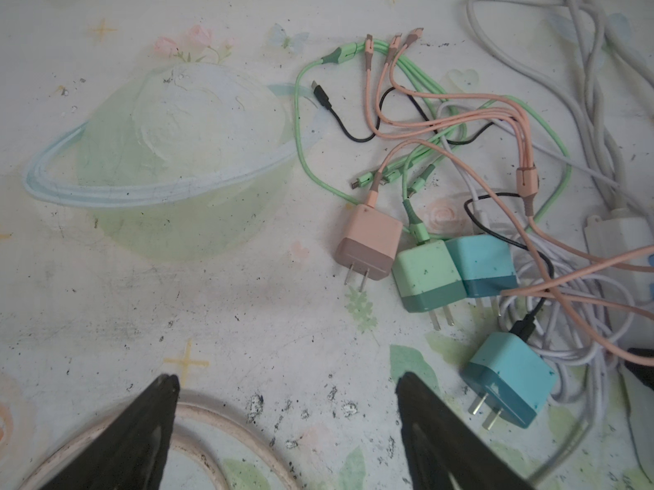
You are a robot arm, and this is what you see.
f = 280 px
If you stood beside the camera facing the same way as the lens, which side is the power strip on, right or left?
right

After a 180-degree roll of the camera about its lens axis, is the power strip pictured to the right or left of the teal charger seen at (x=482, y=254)?
left

If the teal charger were slid sideways to the nearer side edge of the photo, which edge would it reach, left or right?
right

